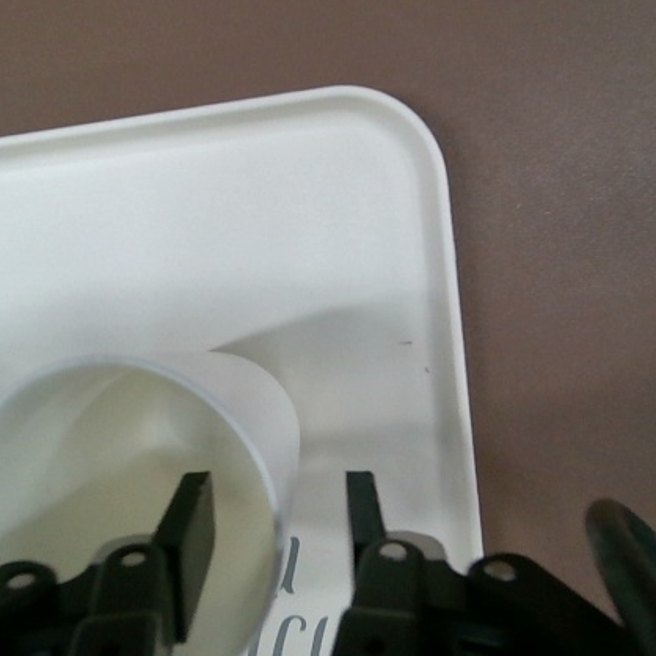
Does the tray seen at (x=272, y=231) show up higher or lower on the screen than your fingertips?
Higher
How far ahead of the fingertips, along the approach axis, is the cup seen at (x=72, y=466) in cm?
Around 1.6 cm
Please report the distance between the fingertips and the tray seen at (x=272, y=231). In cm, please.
Around 8.8 cm
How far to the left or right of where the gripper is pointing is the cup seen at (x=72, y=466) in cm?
6.1 cm left
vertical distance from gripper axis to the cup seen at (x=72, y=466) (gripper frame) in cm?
0.3 cm up
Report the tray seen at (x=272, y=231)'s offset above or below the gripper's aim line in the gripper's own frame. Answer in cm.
7.1 cm up
